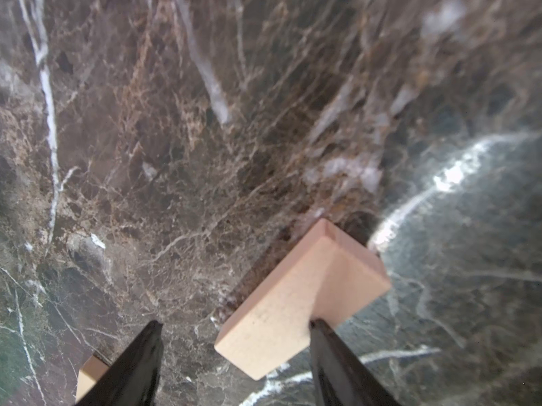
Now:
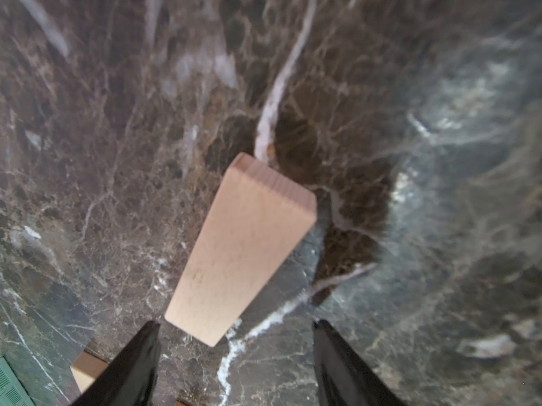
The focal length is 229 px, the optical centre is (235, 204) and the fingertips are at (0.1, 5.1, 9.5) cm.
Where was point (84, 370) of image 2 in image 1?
[90, 375]
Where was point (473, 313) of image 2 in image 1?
out of view
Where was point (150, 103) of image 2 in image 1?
[286, 180]
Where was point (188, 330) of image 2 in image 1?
[235, 361]
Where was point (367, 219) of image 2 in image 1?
[447, 315]
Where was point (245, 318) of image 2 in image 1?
[293, 364]
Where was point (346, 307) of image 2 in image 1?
[398, 377]
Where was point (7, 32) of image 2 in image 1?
[172, 89]
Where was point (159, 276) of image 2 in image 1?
[220, 311]
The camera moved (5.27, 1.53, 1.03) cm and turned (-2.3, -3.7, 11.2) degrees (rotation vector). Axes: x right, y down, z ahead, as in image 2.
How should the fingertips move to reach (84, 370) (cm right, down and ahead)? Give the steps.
Same point in image 1: (90, 375)
Lens distortion: small
Without the rotation = (90, 375) rotated by (2.3, 3.7, -11.2) degrees = (146, 378)
Parallax in x = 146 - 84 = 62 px
Pixels from centre = 146 - 235 = -89 px
Depth = (focal length * move right - pixels from centre * move ahead) / parallax = (229 * 5.27 - (-89) * 1.03) / 62 = (1206.83 - (-91.67)) / 62 = 1298.5 / 62 = 20.9 cm
Right of the camera ≈ -13.8 cm
Down from the camera ≈ 14.2 cm
From the fingertips = (right, down, depth) - fingertips = (-13.8, 14.2, 20.9) - (0.1, 5.1, 9.5) = (-13.9, 9.1, 11.4) cm
Would the fingertips close on that exact spot? no
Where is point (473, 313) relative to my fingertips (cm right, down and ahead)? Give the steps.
Same point in image 1: out of view, so can't triangulate
Estimated depth ≈ 8.2 cm
Right of the camera ≈ 8.6 cm
Down from the camera ≈ 3.7 cm
From the fingertips = (right, down, depth) - fingertips = (8.6, 3.7, 8.2) - (0.1, 5.1, 9.5) = (8.5, -1.4, -1.3) cm
Would the fingertips close on that exact spot? no
